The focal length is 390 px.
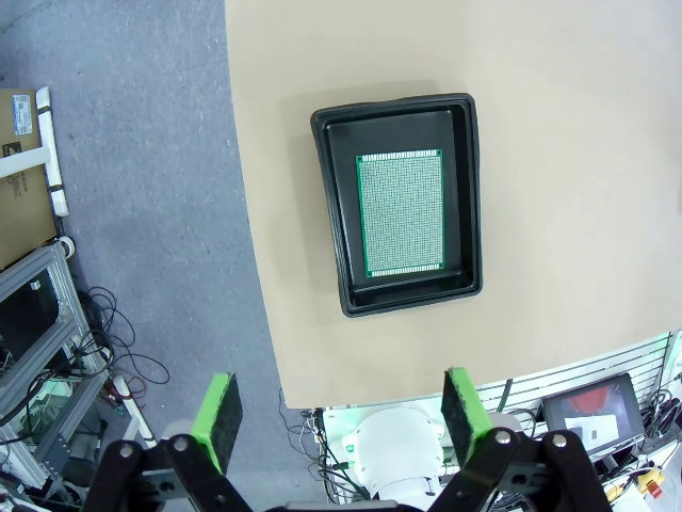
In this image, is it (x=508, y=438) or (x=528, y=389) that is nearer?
(x=508, y=438)

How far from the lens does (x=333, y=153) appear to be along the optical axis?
1.079ft

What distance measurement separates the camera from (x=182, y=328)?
1390 mm

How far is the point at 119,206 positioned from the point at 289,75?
115.3 cm

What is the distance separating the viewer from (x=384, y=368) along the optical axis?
426mm

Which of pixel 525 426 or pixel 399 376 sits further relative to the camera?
pixel 525 426

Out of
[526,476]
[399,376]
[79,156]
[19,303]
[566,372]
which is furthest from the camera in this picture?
[79,156]

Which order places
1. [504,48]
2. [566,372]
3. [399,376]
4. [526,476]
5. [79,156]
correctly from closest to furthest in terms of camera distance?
[526,476]
[504,48]
[399,376]
[566,372]
[79,156]

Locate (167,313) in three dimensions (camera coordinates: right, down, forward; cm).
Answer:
(-66.4, 20.1, 136.0)

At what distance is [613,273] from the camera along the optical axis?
15.80 inches

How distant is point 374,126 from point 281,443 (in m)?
1.686

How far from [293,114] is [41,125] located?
1298mm

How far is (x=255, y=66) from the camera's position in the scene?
11.74 inches

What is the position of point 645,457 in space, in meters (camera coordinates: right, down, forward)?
(0.893, 0.577, 0.758)

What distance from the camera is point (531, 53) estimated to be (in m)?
0.302

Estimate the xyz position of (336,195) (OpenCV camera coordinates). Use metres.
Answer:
(-0.004, -0.054, 0.317)

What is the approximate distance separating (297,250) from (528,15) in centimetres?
32.7

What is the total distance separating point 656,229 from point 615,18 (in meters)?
0.273

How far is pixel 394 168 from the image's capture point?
1.109 feet

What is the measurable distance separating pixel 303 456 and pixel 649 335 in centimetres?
164.9

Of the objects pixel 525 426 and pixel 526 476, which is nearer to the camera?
pixel 526 476

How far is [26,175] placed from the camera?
0.975 metres

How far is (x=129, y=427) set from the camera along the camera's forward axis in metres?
1.504
